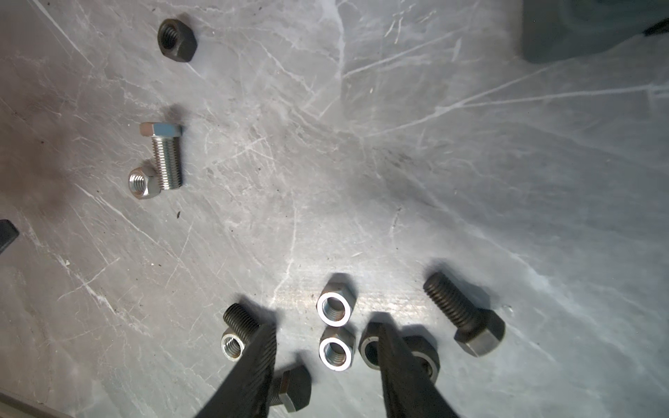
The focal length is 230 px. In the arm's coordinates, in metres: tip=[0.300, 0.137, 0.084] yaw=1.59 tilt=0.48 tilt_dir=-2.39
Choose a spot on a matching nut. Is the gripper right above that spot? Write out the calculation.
Matching nut: pixel (335, 302)
Spot straight below the gripper: (358, 268)
Gap right in the image ≈ -0.014 m
Gap up in the image ≈ -0.024 m
Image right, in the arm's axes = (cos(yaw), sin(yaw)) = (cos(1.59), sin(1.59)) = (-0.019, 1.000)
Image up, in the arm's axes = (-sin(yaw), cos(yaw)) = (-1.000, -0.019)
Move = gap right * image right + gap up * image up = -0.014 * (-0.019, 1.000) + (-0.024) * (-1.000, -0.019) = (0.024, -0.014) m
Goal = tip + move = (0.300, 0.137) + (0.024, -0.014) = (0.324, 0.123) m
Length of the move = sqrt(0.024^2 + (-0.014)^2) = 0.028 m
Lined up (within 0.02 m)? 0.028 >= 0.02, so no
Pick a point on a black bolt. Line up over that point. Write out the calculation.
Black bolt: pixel (238, 318)
Spot straight below the gripper: (358, 268)
Gap right in the image ≈ -0.091 m
Gap up in the image ≈ -0.043 m
Image right, in the arm's axes = (cos(yaw), sin(yaw)) = (cos(1.59), sin(1.59)) = (-0.019, 1.000)
Image up, in the arm's axes = (-sin(yaw), cos(yaw)) = (-1.000, -0.019)
Move = gap right * image right + gap up * image up = -0.091 * (-0.019, 1.000) + (-0.043) * (-1.000, -0.019) = (0.045, -0.090) m
Goal = tip + move = (0.300, 0.137) + (0.045, -0.090) = (0.345, 0.047) m
Length of the move = sqrt(0.045^2 + (-0.090)^2) = 0.101 m
Lined up already (within 0.02 m)? 0.101 >= 0.02, so no
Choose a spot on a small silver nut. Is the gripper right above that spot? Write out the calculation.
Small silver nut: pixel (143, 179)
Spot straight below the gripper: (358, 268)
Gap right in the image ≈ -0.183 m
Gap up in the image ≈ 0.058 m
Image right, in the arm's axes = (cos(yaw), sin(yaw)) = (cos(1.59), sin(1.59)) = (-0.019, 1.000)
Image up, in the arm's axes = (-sin(yaw), cos(yaw)) = (-1.000, -0.019)
Move = gap right * image right + gap up * image up = -0.183 * (-0.019, 1.000) + 0.058 * (-1.000, -0.019) = (-0.055, -0.184) m
Goal = tip + move = (0.300, 0.137) + (-0.055, -0.184) = (0.245, -0.047) m
Length of the move = sqrt((-0.055)^2 + (-0.184)^2) = 0.192 m
Lined up (within 0.02 m)? 0.192 >= 0.02, so no
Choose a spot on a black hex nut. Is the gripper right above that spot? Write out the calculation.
Black hex nut: pixel (177, 42)
Spot straight below the gripper: (358, 268)
Gap right in the image ≈ -0.130 m
Gap up in the image ≈ 0.150 m
Image right, in the arm's axes = (cos(yaw), sin(yaw)) = (cos(1.59), sin(1.59)) = (-0.019, 1.000)
Image up, in the arm's axes = (-sin(yaw), cos(yaw)) = (-1.000, -0.019)
Move = gap right * image right + gap up * image up = -0.130 * (-0.019, 1.000) + 0.150 * (-1.000, -0.019) = (-0.148, -0.133) m
Goal = tip + move = (0.300, 0.137) + (-0.148, -0.133) = (0.152, 0.004) m
Length of the move = sqrt((-0.148)^2 + (-0.133)^2) = 0.199 m
Lined up (within 0.02 m)? 0.199 >= 0.02, so no
